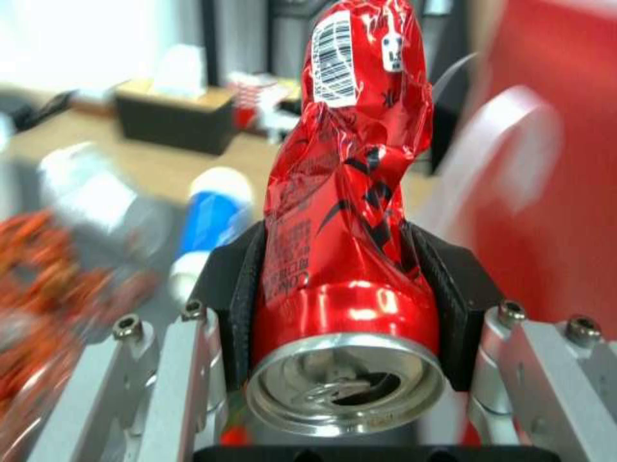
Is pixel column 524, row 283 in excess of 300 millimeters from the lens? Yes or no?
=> no
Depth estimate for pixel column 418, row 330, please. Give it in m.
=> 0.090 meters or so.
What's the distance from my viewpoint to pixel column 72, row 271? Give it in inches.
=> I'd estimate 15.4 inches.
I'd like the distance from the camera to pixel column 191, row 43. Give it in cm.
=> Approximately 84.6 centimeters.
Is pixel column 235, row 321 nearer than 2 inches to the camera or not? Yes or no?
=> no
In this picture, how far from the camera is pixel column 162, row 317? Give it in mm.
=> 366 millimeters from the camera.
